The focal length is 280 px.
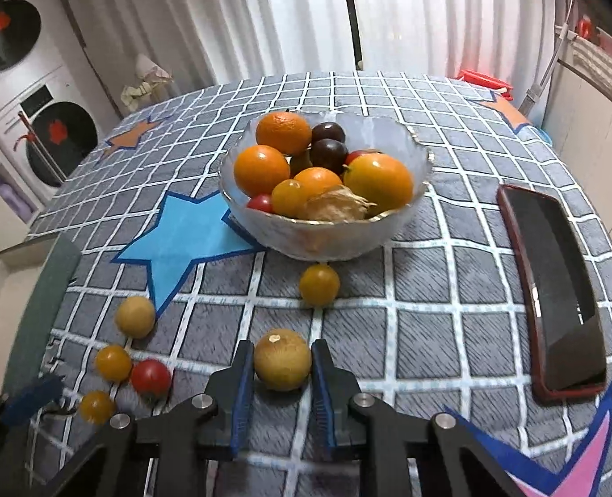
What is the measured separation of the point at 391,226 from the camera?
0.131 m

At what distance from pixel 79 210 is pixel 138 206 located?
128mm

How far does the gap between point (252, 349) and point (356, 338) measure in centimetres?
5.2

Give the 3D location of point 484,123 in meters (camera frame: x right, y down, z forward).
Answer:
(0.224, -0.162, 0.264)

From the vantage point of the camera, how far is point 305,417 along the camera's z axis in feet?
0.353

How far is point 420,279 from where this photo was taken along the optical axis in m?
0.146

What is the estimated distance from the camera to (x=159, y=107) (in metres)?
0.446

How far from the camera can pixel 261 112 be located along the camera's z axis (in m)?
0.314

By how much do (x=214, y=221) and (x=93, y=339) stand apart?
0.127m

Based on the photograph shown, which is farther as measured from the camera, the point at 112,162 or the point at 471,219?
the point at 112,162

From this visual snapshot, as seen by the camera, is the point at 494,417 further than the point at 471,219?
No

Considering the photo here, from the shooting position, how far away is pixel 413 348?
122 mm

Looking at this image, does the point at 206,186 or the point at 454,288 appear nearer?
the point at 454,288

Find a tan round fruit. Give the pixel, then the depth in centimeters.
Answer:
(282, 365), 10.1 centimeters

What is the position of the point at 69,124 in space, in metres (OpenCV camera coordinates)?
(-1.207, -0.717, 0.931)

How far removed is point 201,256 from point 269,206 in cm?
6.5

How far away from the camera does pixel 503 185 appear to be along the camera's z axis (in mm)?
177

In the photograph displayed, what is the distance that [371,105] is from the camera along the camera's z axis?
0.297 m

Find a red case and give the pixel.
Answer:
(556, 297)
